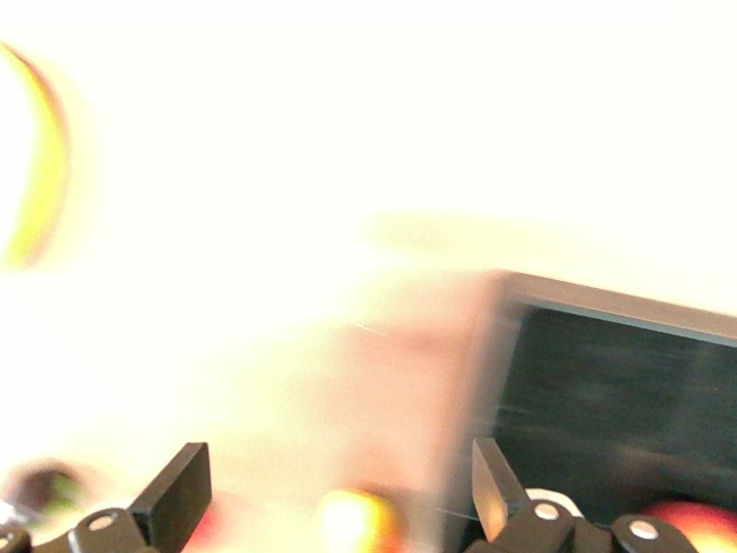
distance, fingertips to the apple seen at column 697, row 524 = 31.4 cm
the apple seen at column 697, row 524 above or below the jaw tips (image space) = below
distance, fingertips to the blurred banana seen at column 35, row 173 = 35.2 cm
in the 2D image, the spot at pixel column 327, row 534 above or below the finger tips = below
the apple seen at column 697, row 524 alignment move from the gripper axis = right 24.6 cm; down 12.8 cm
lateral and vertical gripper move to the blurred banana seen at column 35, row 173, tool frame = left 25.8 cm; up 13.1 cm
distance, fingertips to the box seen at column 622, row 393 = 26.4 cm
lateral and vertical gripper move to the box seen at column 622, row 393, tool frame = right 20.0 cm; down 3.8 cm
